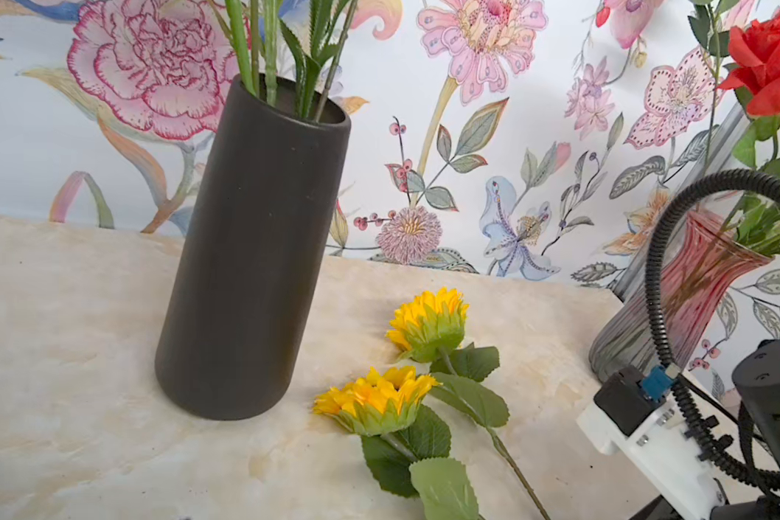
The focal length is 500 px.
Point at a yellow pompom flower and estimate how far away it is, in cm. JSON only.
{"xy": [377, 403], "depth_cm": 35.3}
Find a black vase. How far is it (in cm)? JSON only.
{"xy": [259, 227], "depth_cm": 28.4}
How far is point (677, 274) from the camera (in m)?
0.56
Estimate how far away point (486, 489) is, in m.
0.40
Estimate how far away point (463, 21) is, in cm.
51.8
